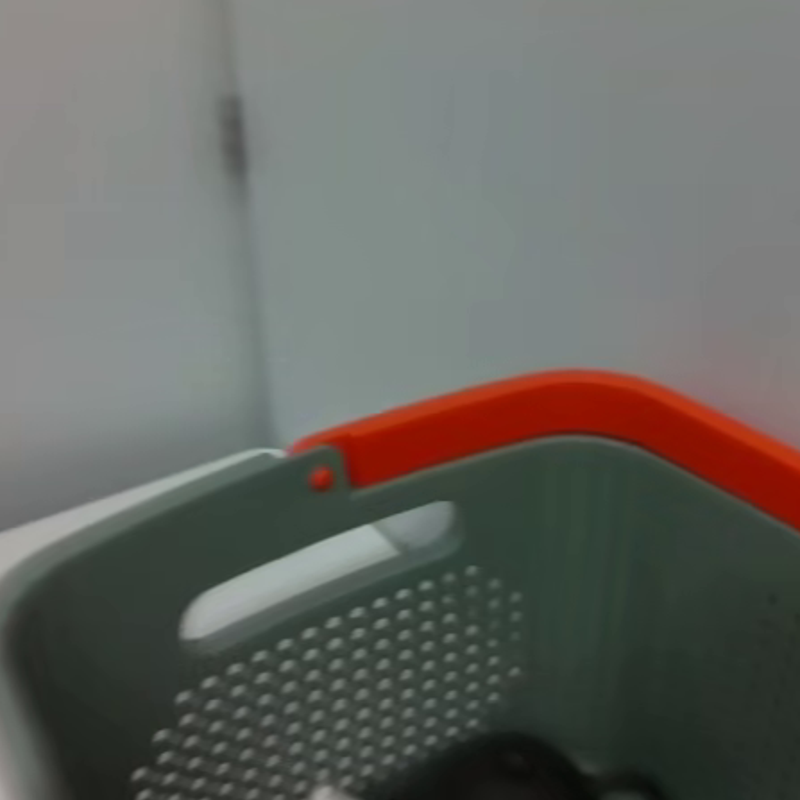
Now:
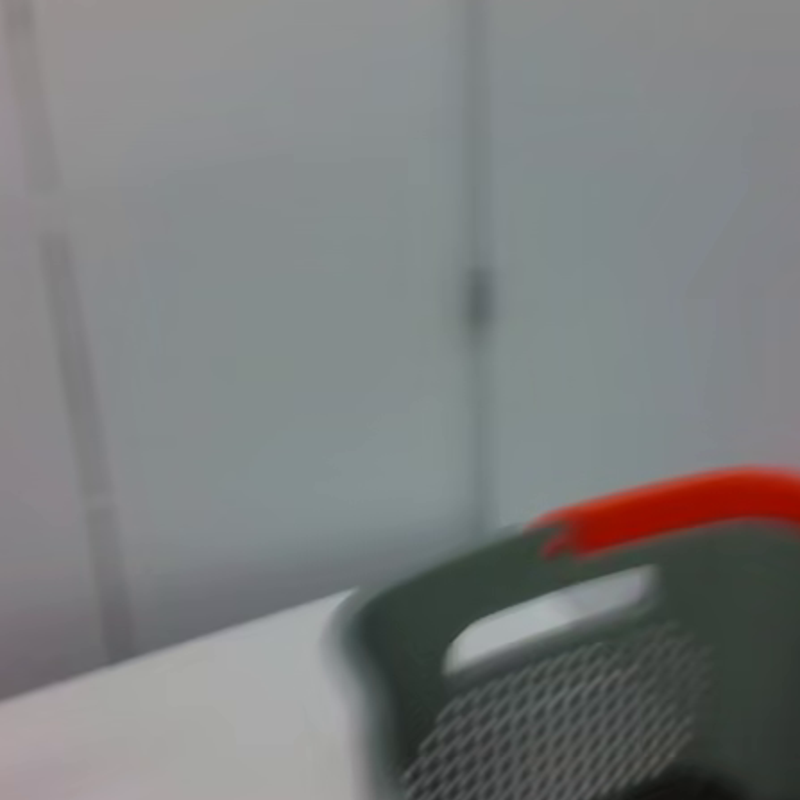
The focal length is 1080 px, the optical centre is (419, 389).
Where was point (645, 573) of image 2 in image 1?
[441, 507]
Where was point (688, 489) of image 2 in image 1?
[498, 400]
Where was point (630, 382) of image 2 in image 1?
[433, 252]
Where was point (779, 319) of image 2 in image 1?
[621, 173]
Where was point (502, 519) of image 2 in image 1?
[284, 414]
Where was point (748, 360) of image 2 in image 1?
[579, 227]
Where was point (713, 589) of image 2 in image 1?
[526, 525]
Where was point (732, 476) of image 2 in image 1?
[555, 383]
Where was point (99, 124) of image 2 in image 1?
out of view
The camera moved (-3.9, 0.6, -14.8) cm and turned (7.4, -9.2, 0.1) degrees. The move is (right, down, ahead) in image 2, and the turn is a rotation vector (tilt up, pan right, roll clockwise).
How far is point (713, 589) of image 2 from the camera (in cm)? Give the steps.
Same point in image 1: (526, 525)
Lens distortion: small
Corrected for the turn = (526, 525) rotated by (-7.4, 9.2, -0.1) degrees = (711, 676)
Disparity in y = 676 − 589 = 87 px
Pixels from centre = 676 − 389 = 287 px
Depth = (focal length × move down − pixels from centre × move ahead) / disparity = (1080 × 0.6 − 287 × (-14.8)) / 87 = (648 − (-4247.6)) / 87 = 4895.6 / 87 = 56.3 cm
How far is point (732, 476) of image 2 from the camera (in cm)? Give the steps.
Same point in image 1: (555, 383)
Lens distortion: small
Corrected for the turn = (555, 383) rotated by (-7.4, 9.2, -0.1) degrees = (739, 525)
Disparity in y = 525 − 476 = 49 px
Pixels from centre = 525 − 389 = 136 px
Depth = (focal length × move down − pixels from centre × move ahead) / disparity = (1080 × 0.6 − 136 × (-14.8)) / 49 = (648 − (-2012.8)) / 49 = 2660.8 / 49 = 54.3 cm
